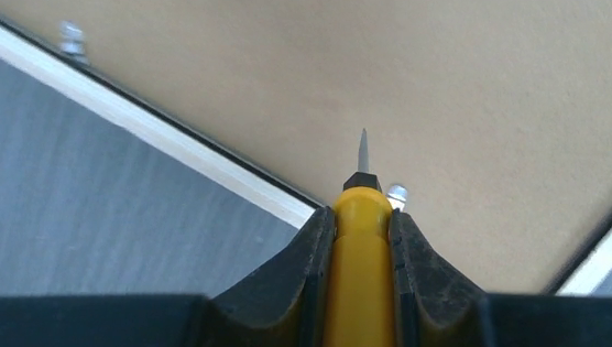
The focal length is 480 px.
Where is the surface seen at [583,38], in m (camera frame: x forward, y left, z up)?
(0.213, -0.134, 0.066)

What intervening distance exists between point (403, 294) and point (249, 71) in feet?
0.61

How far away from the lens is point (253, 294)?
0.08 m

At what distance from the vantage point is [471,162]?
0.24 meters

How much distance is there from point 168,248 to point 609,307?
0.28 meters

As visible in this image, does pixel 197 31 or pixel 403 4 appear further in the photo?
pixel 197 31

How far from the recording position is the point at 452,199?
250 mm

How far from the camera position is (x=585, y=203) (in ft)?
0.79

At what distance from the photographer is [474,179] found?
244mm

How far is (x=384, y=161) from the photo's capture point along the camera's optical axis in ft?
0.82

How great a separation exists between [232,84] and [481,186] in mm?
141

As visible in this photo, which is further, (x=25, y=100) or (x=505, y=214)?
(x=25, y=100)

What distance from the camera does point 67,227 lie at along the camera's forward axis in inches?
11.87

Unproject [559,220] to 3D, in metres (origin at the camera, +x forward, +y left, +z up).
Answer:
(0.244, -0.138, -0.026)

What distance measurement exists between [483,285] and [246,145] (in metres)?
0.15

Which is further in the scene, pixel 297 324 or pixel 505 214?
pixel 505 214

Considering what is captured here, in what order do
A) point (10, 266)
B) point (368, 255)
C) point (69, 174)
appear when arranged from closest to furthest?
point (368, 255), point (69, 174), point (10, 266)

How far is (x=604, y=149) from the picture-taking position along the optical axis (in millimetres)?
228

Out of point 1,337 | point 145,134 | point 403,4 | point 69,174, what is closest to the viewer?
point 1,337

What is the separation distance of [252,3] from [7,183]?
0.596 feet

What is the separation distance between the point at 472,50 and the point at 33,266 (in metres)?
0.29

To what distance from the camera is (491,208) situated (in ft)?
0.81

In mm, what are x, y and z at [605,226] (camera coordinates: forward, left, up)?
(242, -164, -29)
